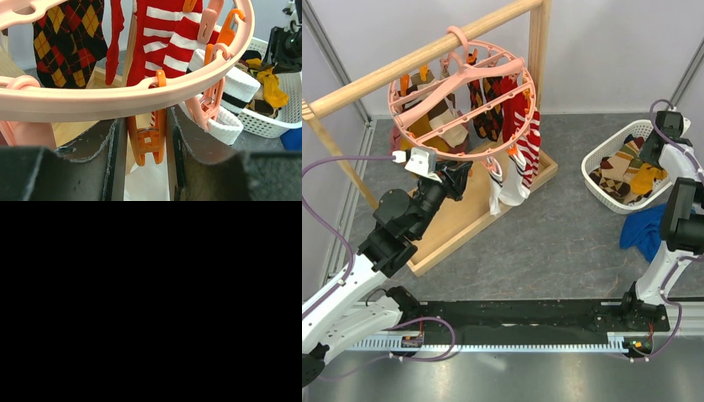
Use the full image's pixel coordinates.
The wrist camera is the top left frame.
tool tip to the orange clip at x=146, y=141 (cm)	2
